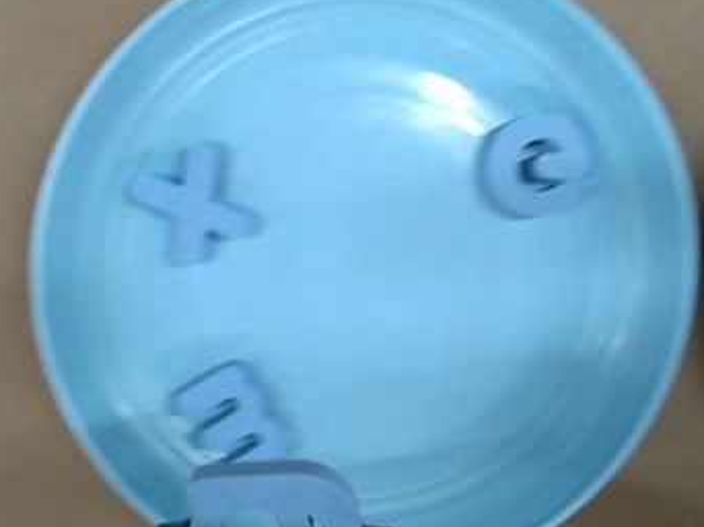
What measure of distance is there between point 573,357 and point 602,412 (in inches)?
0.78

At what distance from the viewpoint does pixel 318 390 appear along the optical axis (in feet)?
0.861

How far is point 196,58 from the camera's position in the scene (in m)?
0.234

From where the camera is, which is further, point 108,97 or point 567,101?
point 567,101

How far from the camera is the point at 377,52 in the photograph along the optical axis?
0.244 m

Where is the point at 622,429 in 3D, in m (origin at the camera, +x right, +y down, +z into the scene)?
(0.085, 0.052, 0.251)

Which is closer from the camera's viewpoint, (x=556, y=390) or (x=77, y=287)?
(x=77, y=287)

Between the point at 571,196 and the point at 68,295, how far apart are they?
0.516 ft

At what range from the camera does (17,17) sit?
0.786ft

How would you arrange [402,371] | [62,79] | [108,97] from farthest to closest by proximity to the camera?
[402,371] > [62,79] > [108,97]

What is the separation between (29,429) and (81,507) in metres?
0.032

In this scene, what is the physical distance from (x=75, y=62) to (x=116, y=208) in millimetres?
47

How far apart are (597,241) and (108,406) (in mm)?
162

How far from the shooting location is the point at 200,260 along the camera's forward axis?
246 millimetres

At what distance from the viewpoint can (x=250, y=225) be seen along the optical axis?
0.246 m

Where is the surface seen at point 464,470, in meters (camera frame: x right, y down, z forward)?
(0.038, 0.070, 0.268)

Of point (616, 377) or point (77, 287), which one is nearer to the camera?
point (77, 287)

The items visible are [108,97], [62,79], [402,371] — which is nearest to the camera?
[108,97]

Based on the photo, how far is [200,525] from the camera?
14.6cm

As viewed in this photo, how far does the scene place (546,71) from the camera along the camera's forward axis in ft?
0.801

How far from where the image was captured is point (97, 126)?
22.5 cm

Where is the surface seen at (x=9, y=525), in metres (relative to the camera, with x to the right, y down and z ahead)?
(-0.117, 0.090, 0.264)

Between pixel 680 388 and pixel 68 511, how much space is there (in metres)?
0.215
